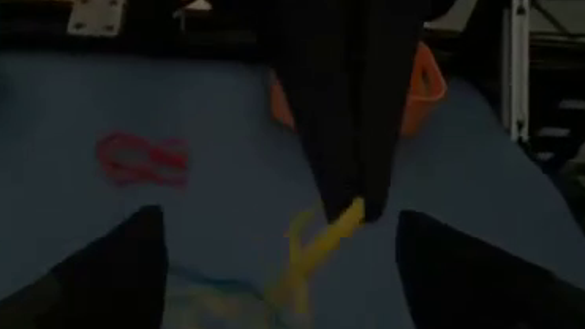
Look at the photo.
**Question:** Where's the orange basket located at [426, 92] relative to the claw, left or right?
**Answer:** Right

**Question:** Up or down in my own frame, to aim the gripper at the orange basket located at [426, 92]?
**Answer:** Down

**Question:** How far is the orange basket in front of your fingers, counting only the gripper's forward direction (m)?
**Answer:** Roughly 0.366 metres

